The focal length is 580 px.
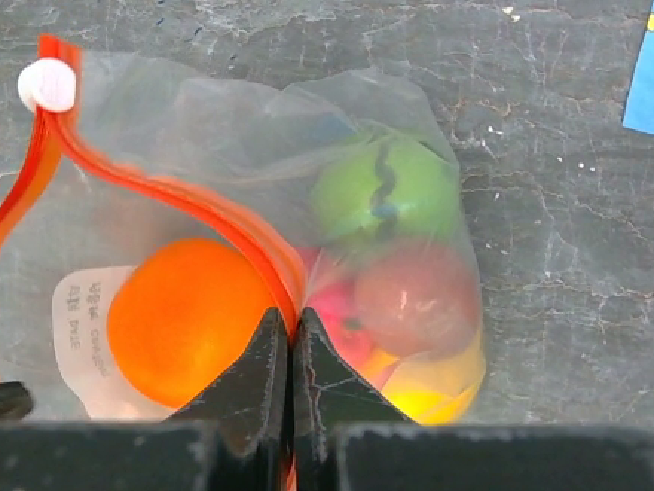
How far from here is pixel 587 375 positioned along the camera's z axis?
14.54 inches

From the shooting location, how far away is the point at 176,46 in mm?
392

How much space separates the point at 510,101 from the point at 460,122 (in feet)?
0.113

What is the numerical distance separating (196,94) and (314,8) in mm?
97

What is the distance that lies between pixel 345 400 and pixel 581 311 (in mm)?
324

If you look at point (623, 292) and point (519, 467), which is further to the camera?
point (623, 292)

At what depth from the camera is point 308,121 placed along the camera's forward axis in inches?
14.88

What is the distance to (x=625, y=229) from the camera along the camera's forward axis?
1.219ft

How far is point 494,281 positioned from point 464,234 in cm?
3.7

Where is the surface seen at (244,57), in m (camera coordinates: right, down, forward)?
(-0.056, -0.127, 0.389)

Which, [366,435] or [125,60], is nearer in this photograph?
[366,435]

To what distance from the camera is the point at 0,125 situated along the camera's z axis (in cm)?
39.7

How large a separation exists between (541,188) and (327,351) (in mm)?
301

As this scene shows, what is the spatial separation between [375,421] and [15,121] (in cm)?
40.5

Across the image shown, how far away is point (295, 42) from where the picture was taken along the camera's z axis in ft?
1.271

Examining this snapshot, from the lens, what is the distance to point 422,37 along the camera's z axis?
15.08 inches

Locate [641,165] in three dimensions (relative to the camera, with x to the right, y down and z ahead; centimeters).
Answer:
(19.7, -5.0, 37.2)

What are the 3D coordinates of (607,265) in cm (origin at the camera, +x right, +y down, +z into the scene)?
(17.5, 1.3, 37.1)

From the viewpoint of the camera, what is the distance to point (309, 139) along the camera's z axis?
0.372 m

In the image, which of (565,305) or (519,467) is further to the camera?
(565,305)

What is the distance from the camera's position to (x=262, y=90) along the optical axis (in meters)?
0.387
